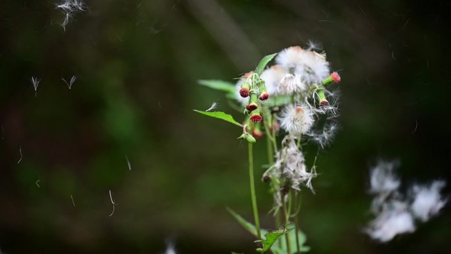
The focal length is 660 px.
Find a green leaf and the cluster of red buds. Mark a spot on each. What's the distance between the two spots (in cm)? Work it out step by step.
Green leaf: pixel (220, 116), depth ≈ 32.7 cm
Cluster of red buds: pixel (254, 95), depth ≈ 32.8 cm
Difference across the image ≈ 2.0 cm
Depth difference = 32.8 - 32.7 = 0.1 cm
Straight-line distance = √(difference across the image² + depth difference²) = √(2.0² + 0.1²) = 2.0 cm
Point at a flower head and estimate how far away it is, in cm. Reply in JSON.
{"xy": [291, 165], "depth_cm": 36.8}
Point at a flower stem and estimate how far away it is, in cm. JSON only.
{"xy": [253, 192], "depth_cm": 35.8}
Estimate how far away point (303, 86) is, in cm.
36.7
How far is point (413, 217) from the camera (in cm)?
45.5
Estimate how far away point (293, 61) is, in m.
0.38
